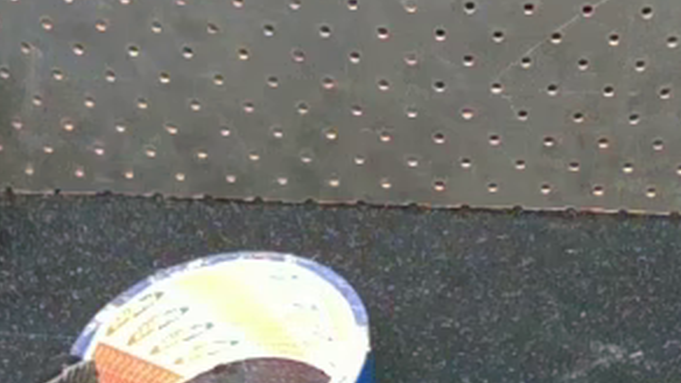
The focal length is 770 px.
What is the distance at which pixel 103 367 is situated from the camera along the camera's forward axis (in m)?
0.264

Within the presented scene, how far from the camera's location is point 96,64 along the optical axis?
14.83 inches

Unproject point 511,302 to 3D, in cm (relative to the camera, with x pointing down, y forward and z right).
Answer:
(4.7, 32.3, 7.4)

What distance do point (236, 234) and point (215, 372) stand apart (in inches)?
3.28

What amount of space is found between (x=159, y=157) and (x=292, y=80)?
82mm

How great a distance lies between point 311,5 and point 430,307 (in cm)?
14.1

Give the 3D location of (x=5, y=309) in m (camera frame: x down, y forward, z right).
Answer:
(0.048, 0.351, -0.137)

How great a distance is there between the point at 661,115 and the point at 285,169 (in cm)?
18.3

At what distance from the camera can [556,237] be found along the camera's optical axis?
0.354 metres

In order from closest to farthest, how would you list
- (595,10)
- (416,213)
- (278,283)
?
(278,283)
(595,10)
(416,213)

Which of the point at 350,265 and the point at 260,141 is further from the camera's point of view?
the point at 260,141

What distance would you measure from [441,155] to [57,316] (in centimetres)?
18.0

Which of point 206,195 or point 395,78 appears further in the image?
point 206,195

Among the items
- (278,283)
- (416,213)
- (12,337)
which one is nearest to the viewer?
(278,283)

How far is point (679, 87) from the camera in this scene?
1.066 ft

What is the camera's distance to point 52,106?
1.288 ft

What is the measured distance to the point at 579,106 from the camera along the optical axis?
1.113 feet

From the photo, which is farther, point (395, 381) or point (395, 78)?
point (395, 78)

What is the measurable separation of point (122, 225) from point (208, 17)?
0.111 m

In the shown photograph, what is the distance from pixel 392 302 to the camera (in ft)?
1.084

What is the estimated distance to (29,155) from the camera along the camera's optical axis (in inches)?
16.15

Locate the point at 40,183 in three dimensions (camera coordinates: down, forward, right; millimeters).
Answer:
(-5, 417, -149)

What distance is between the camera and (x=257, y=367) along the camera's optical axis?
1.014 feet
